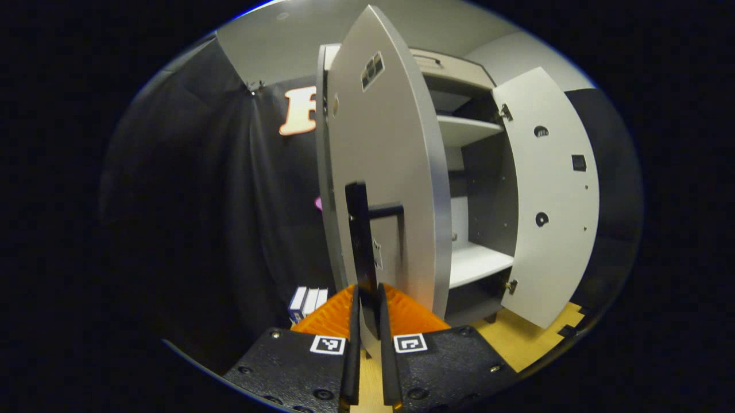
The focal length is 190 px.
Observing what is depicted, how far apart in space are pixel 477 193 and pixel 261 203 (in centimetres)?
79.0

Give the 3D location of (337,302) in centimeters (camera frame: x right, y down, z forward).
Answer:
(-2.0, 7.4, 11.3)

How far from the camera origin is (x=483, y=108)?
34.9 cm

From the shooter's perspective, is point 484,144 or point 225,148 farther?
point 225,148

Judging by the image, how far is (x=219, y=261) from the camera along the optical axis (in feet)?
1.487

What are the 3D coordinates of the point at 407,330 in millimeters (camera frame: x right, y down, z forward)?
(22, 75, 77)

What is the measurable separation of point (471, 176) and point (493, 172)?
0.345ft

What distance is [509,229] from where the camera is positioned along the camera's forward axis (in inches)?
14.40

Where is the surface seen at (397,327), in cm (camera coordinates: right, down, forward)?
(1.7, 7.5, 8.1)

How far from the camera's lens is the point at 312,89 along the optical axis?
631 mm

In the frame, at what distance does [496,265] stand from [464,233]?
0.222 meters

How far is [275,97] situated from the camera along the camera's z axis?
61.7 centimetres

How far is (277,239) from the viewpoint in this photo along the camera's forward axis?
690mm

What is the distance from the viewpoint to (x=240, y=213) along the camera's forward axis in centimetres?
61.7

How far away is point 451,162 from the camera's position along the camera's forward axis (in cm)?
52.3

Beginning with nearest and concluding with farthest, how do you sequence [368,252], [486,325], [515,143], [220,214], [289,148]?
[368,252], [515,143], [486,325], [220,214], [289,148]

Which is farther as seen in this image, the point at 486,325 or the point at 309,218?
the point at 309,218

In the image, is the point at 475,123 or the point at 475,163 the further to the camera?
the point at 475,163

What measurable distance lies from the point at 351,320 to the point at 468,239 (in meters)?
0.593

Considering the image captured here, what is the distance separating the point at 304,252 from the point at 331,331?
2.256ft

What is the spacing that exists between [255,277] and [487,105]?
3.460 ft

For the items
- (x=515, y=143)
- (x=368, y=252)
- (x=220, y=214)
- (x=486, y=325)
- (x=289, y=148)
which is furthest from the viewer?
(x=289, y=148)

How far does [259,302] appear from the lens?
0.592 m
